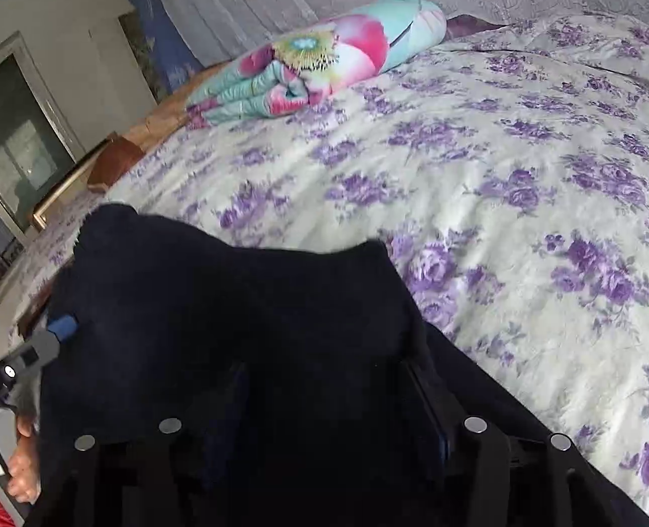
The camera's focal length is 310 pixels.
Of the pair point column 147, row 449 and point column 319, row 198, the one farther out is point column 319, row 198.
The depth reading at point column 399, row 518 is 0.068m.
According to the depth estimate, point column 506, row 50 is 0.357m from the camera.
